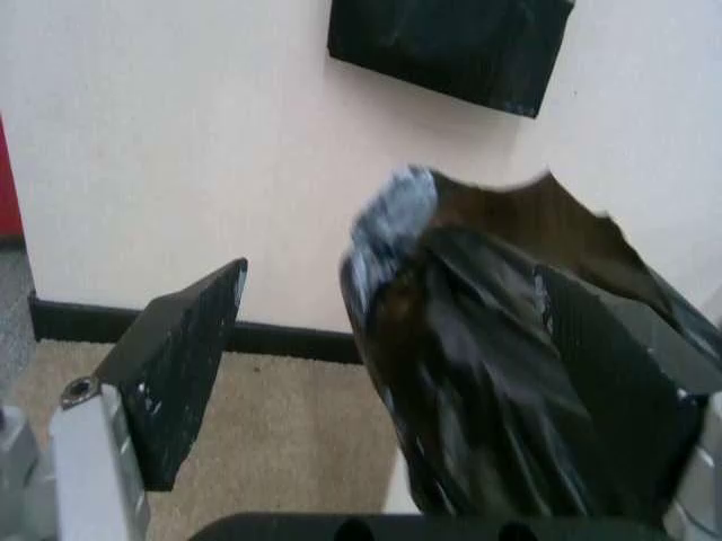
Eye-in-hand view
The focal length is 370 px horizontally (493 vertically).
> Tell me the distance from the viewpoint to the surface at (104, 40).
44 cm.
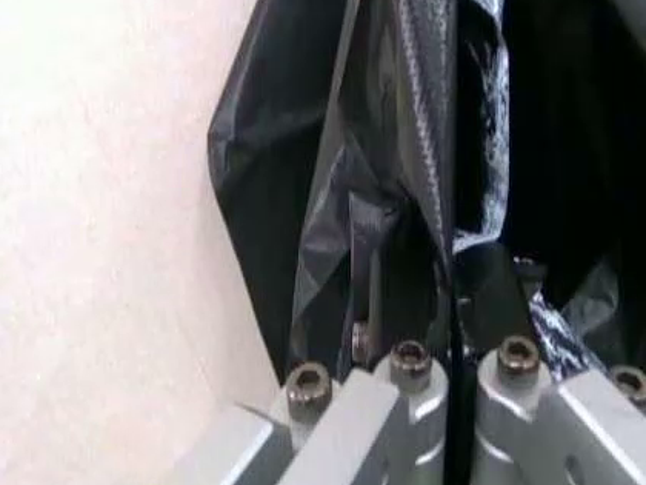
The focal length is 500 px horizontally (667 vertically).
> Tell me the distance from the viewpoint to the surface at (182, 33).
24 cm.
